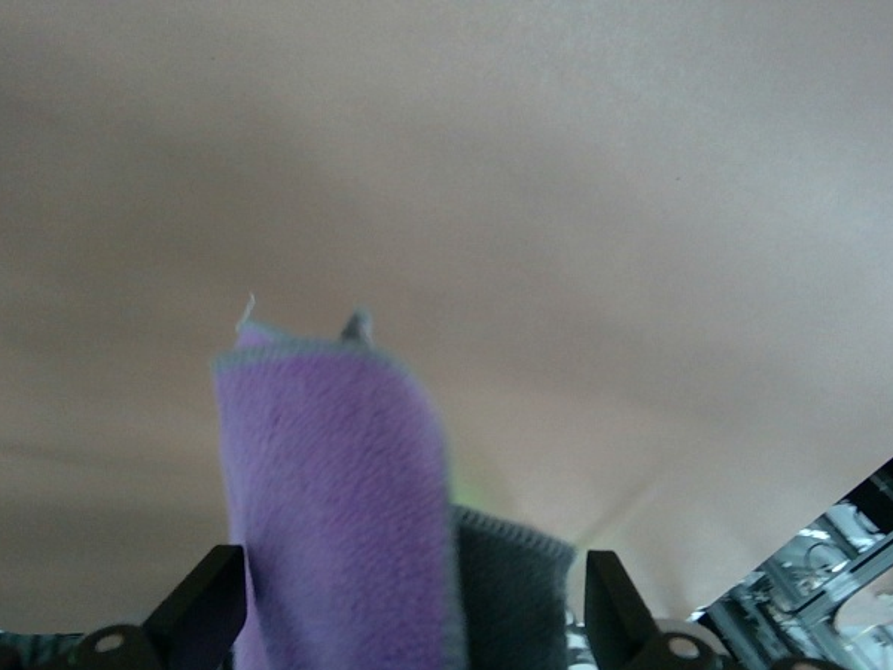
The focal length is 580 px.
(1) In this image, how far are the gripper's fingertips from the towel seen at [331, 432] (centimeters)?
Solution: 5.8 centimeters
